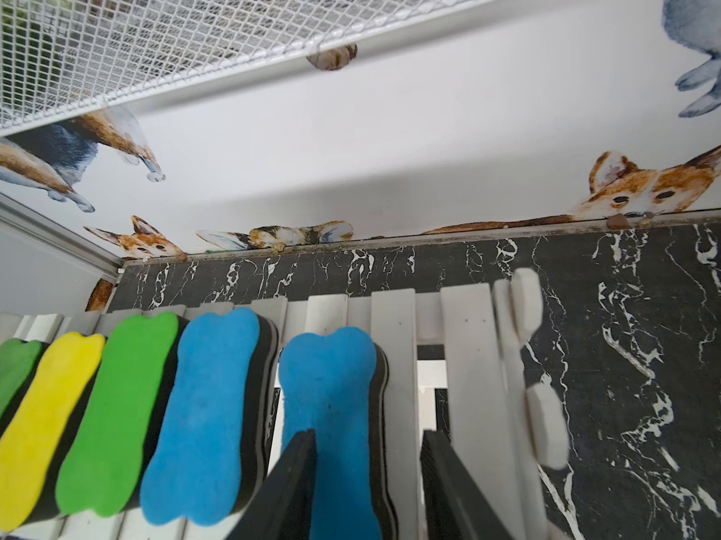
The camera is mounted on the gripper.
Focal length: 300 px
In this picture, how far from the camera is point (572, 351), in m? Around 0.344 m
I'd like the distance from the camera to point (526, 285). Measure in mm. Around 105 mm
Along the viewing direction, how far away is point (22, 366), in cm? Around 15.5 cm
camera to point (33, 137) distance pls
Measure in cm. Around 42.1 cm
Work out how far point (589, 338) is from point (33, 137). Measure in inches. Around 29.5 in
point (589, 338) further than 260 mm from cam Yes
